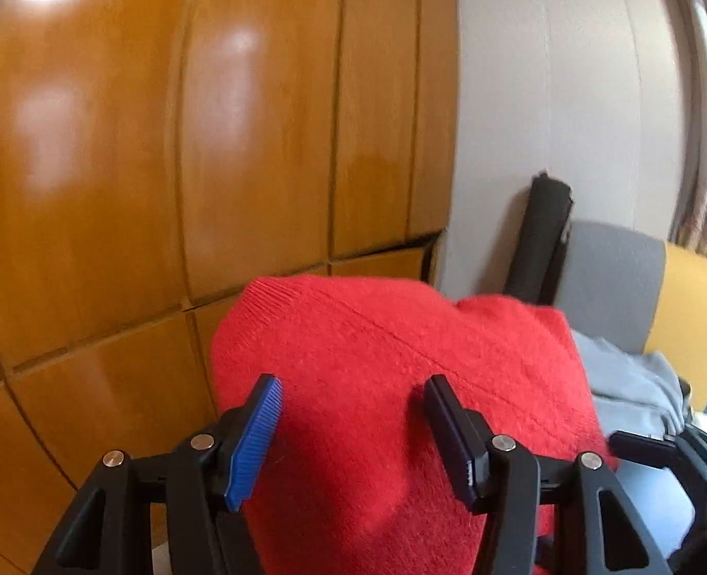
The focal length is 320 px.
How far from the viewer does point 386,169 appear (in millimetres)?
861

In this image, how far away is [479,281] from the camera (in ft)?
4.23

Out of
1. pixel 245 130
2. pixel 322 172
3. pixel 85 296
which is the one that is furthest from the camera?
pixel 322 172

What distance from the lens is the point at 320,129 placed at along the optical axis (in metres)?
0.64

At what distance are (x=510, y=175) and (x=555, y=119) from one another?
0.32 meters

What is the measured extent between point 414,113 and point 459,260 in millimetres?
674

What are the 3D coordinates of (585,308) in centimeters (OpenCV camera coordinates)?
(72.7, 6.2, 80.4)

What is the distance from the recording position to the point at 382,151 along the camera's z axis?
0.83 m

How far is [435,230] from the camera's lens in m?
1.21

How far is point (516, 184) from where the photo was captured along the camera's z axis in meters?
1.09

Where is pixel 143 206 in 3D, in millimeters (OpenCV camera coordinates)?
(-323, -127, 403)

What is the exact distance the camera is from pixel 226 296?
1.874ft

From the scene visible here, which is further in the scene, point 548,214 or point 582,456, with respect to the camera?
point 548,214

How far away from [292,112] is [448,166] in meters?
0.79

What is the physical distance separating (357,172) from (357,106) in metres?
0.17

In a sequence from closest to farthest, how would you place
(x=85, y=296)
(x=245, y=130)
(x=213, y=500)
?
(x=213, y=500)
(x=85, y=296)
(x=245, y=130)

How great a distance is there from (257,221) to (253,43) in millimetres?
356

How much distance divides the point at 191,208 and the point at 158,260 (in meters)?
0.10

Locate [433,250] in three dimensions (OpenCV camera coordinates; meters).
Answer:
(0.286, -0.133, 1.108)

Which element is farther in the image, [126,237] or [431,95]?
[431,95]

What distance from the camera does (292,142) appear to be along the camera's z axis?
593mm

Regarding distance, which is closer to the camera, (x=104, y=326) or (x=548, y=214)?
(x=104, y=326)

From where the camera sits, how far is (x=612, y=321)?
73.8 centimetres
